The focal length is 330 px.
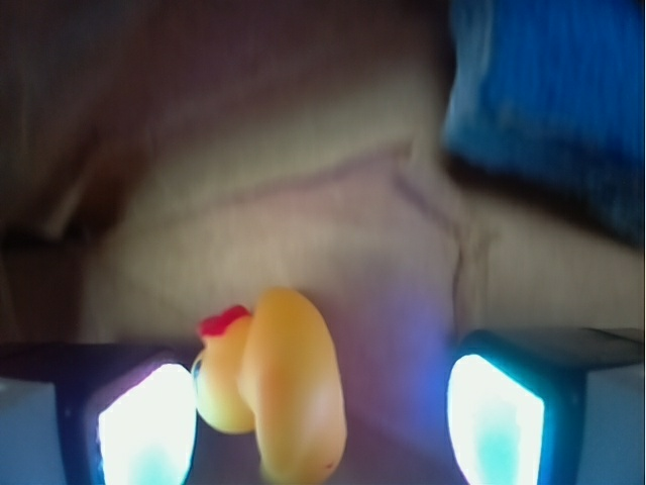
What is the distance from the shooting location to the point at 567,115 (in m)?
0.062
